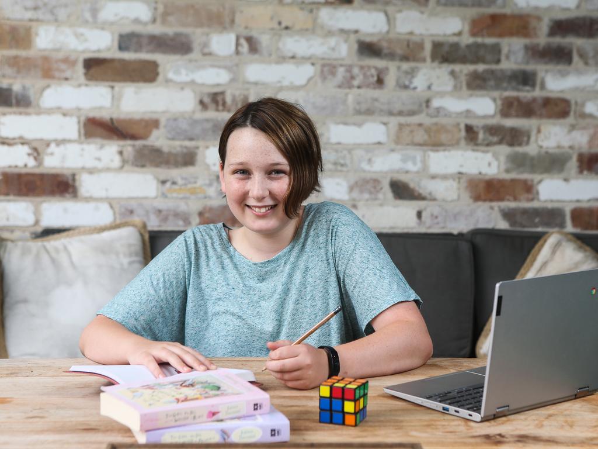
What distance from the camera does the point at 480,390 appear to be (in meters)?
1.05

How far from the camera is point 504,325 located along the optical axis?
873mm

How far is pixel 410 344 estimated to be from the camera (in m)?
1.24

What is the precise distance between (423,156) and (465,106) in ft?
0.79

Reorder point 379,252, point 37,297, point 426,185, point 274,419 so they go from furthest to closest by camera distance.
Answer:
point 426,185, point 37,297, point 379,252, point 274,419

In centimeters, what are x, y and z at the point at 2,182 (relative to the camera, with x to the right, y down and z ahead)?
(-104, -15, 229)

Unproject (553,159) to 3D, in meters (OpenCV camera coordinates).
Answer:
(0.94, -0.24, 2.41)

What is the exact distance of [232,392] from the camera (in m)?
0.87

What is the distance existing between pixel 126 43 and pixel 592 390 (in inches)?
73.8

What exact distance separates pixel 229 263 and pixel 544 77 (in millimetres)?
1507

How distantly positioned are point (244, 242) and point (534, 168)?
1.33 m

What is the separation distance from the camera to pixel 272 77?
234 cm

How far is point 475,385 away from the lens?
1078 mm

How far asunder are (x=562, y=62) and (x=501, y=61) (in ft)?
0.74

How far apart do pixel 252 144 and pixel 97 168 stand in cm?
109

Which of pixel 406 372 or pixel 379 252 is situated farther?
pixel 379 252

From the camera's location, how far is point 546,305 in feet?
3.03

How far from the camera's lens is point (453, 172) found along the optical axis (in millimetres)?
2393

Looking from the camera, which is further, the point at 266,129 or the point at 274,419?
the point at 266,129

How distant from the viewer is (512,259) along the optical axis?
217 centimetres

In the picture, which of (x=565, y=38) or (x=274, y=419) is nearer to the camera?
(x=274, y=419)

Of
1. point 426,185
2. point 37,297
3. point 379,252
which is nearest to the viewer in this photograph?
point 379,252

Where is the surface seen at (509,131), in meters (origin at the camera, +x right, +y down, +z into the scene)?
(0.77, -0.34, 2.40)
